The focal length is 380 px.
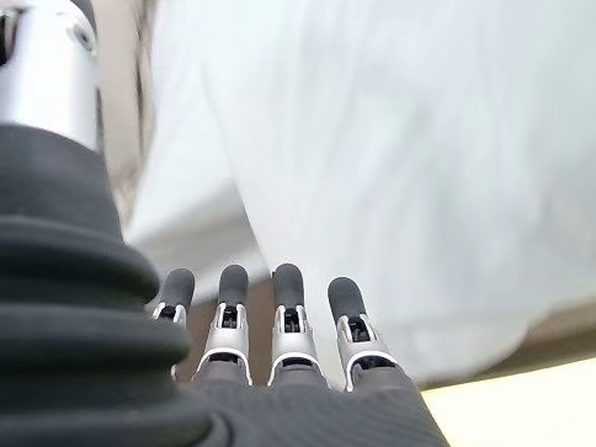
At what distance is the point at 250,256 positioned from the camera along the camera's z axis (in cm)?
52.2

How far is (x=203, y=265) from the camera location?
0.532 m

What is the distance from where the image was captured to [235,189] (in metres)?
0.456

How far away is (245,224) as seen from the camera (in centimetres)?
47.8

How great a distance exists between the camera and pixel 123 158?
1.788ft

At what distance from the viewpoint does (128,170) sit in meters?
0.540

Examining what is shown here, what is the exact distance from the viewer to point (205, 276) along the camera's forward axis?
54.8 centimetres

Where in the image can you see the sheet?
[421,139]
